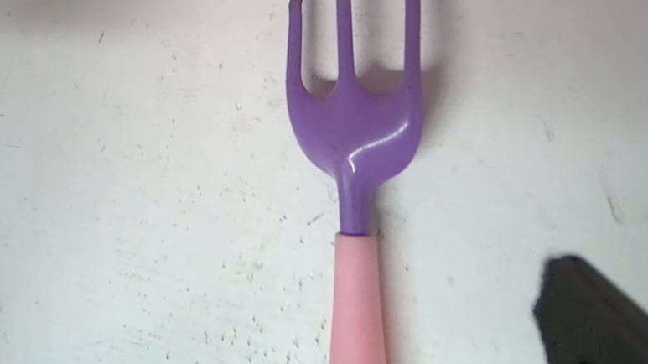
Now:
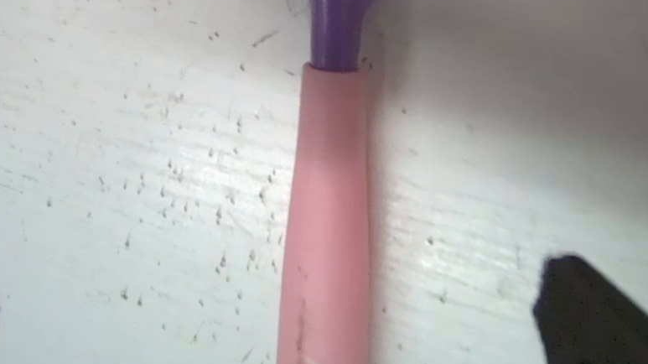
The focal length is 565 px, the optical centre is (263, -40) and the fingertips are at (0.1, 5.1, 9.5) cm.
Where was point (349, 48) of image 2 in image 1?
[364, 218]
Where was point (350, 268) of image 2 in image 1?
out of view
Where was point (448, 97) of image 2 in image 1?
[433, 257]
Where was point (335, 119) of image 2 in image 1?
[357, 269]
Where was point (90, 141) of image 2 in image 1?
[198, 303]
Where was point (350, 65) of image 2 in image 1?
[365, 231]
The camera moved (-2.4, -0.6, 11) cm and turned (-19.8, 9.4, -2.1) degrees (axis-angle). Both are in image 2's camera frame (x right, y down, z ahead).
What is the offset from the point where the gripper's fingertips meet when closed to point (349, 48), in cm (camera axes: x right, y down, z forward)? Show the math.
Same point in image 1: (364, 218)
Lens distortion: small
Corrected for the turn = (364, 218) rotated by (19.8, -9.4, 2.1) degrees = (260, 6)
Shift in x = 260 - 349 = -89 px
Pixels from centre = 260 - 263 = -3 px
Depth = (focal length * move right - pixels from centre * move ahead) / shift = (565 * (-2.4) - (-3) * 11) / (-89) = (-1356 - (-33)) / (-89) = -1323 / (-89) = 14.9 cm
Right of the camera = (x - centre x) * depth / focal length = (349 - 263) * 14.9 / 565 = 2.3 cm
Down from the camera = (y - centre y) * depth / focal length = (48 - (-40)) * 14.9 / 565 = 2.3 cm
From the fingertips = (right, down, depth) - fingertips = (2.3, 2.3, 14.9) - (0.1, 5.1, 9.5) = (2.2, -2.8, 5.4) cm
Between the fingers? no
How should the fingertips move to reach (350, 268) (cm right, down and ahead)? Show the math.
Same point in image 1: out of view, so can't triangulate
Depth ≈ 14.4 cm
Right of the camera ≈ 2.2 cm
Down from the camera ≈ 7.3 cm
From the fingertips = (right, down, depth) - fingertips = (2.2, 7.3, 14.4) - (0.1, 5.1, 9.5) = (2.1, 2.2, 4.9) cm
Between the fingers? no
